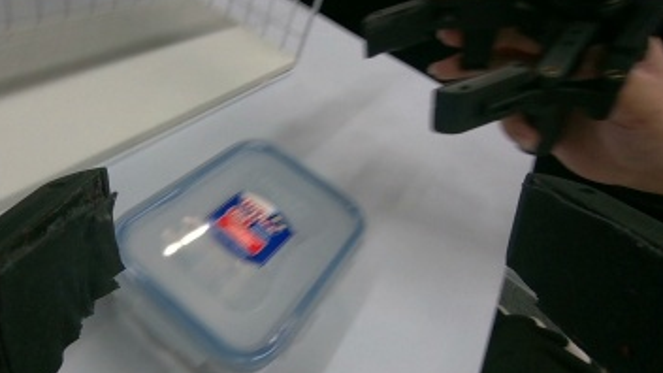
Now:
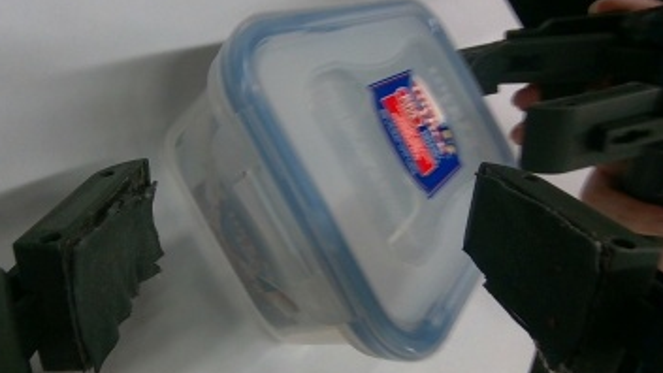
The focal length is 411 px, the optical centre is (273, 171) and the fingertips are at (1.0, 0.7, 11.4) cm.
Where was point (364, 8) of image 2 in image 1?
[203, 170]
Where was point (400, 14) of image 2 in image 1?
[235, 156]
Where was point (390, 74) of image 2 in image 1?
[222, 202]
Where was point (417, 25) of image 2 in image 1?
[250, 156]
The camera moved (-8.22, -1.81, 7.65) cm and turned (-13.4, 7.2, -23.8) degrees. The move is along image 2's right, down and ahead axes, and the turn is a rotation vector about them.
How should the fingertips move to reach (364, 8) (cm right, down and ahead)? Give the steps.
Same point in image 1: (203, 170)
Lens distortion: small
Without the rotation = (203, 170) rotated by (13.4, -7.2, 23.8) degrees = (174, 32)
Shift in x = 174 - 364 = -190 px
Pixels from centre = 174 - 273 = -99 px
Depth = (focal length · move right - pixels from centre · move ahead) / shift = (411 · (-8.22) - (-99) · 7.65) / (-190) = (-3378.42 - (-757.35)) / (-190) = -2621.07 / (-190) = 13.8 cm
Right of the camera = (x - centre x) · depth / focal length = (364 - 273) · 13.8 / 411 = 3.1 cm
Down from the camera = (y - centre y) · depth / focal length = (8 - 171) · 13.8 / 411 = -5.5 cm
From the fingertips = (right, down, depth) - fingertips = (3.1, -5.5, 13.8) - (1.0, 0.7, 11.4) = (2.1, -6.2, 2.4) cm
Would closing now pinch that exact spot? no
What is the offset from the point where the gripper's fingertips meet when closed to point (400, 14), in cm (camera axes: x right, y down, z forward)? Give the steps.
Same point in image 1: (235, 156)
Lens distortion: small
Without the rotation = (235, 156) rotated by (13.4, -7.2, 23.8) degrees = (211, 32)
Shift in x = 211 - 400 = -189 px
Pixels from centre = 211 - 273 = -62 px
Depth = (focal length · move right - pixels from centre · move ahead) / shift = (411 · (-8.22) - (-62) · 7.65) / (-189) = (-3378.42 - (-474.3)) / (-189) = -2904.12 / (-189) = 15.4 cm
Right of the camera = (x - centre x) · depth / focal length = (400 - 273) · 15.4 / 411 = 4.8 cm
Down from the camera = (y - centre y) · depth / focal length = (14 - 171) · 15.4 / 411 = -5.9 cm
From the fingertips = (right, down, depth) - fingertips = (4.8, -5.9, 15.4) - (1.0, 0.7, 11.4) = (3.8, -6.6, 4.0) cm
Would closing now pinch that exact spot? no
